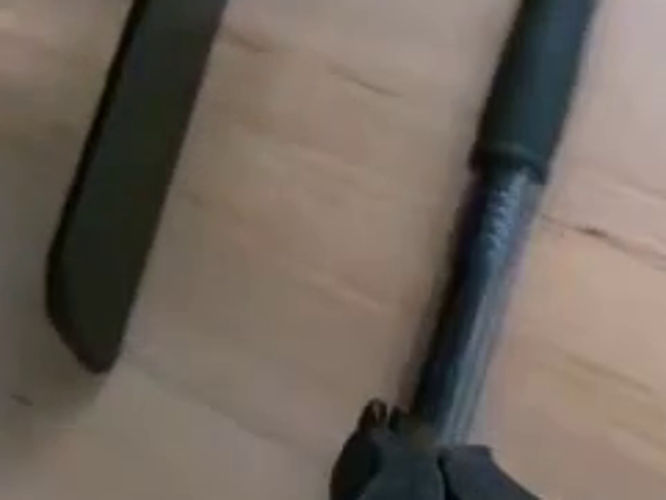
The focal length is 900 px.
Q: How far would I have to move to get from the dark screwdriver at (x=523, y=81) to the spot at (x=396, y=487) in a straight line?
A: A straight line from the dark screwdriver at (x=523, y=81) to the spot at (x=396, y=487) would be 5.4 centimetres long.
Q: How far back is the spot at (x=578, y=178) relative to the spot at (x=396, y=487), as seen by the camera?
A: The spot at (x=578, y=178) is farther from the camera than the spot at (x=396, y=487) by 2.4 centimetres.
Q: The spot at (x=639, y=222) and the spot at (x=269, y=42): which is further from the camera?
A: When the spot at (x=639, y=222) and the spot at (x=269, y=42) are compared by camera distance, the farther is the spot at (x=269, y=42).
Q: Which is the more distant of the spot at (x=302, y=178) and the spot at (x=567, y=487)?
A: Comparing the spot at (x=302, y=178) with the spot at (x=567, y=487), the object at greater depth is the spot at (x=302, y=178).
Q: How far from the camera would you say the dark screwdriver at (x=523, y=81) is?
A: Relative to the camera, the dark screwdriver at (x=523, y=81) sits at a depth of 11.4 centimetres.
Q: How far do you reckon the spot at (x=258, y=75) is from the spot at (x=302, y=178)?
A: The distance separating the spot at (x=258, y=75) and the spot at (x=302, y=178) is roughly 1.7 centimetres.
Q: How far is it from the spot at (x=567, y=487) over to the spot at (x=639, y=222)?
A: The spot at (x=567, y=487) and the spot at (x=639, y=222) sit about 3.3 centimetres from each other.
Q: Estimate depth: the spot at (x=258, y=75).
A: The distance between the lens and the spot at (x=258, y=75) is 12.9 centimetres.
